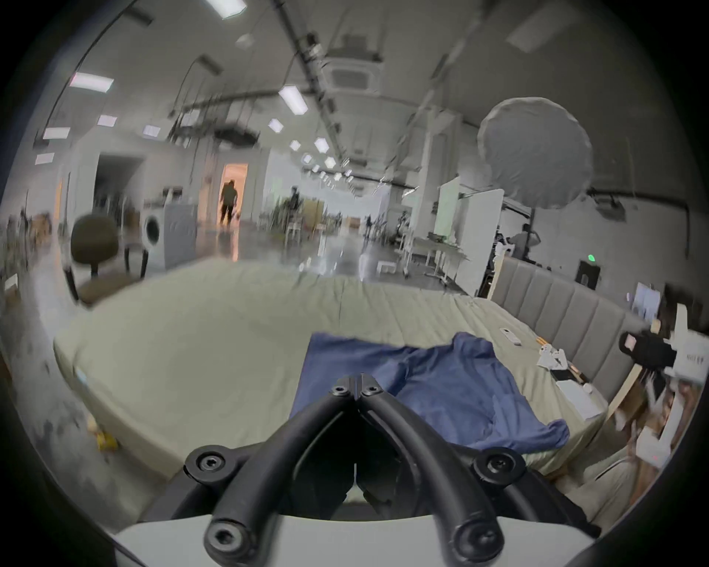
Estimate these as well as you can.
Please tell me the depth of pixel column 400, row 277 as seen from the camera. approx. 366.4 centimeters
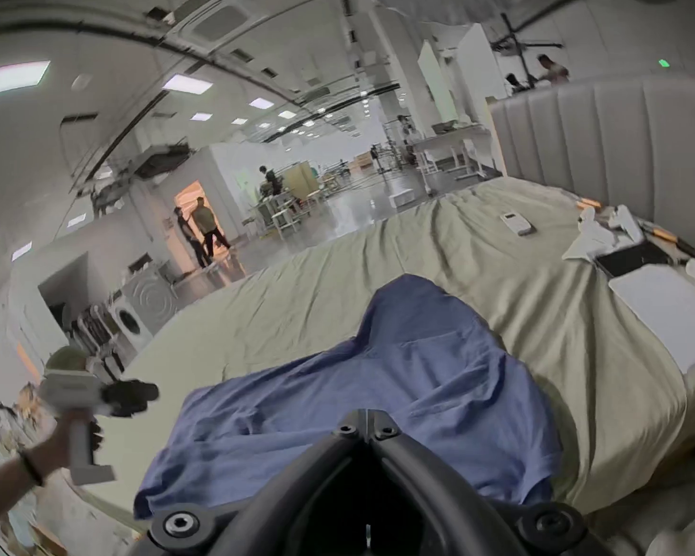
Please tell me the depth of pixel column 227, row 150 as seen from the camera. approx. 682.6 centimeters
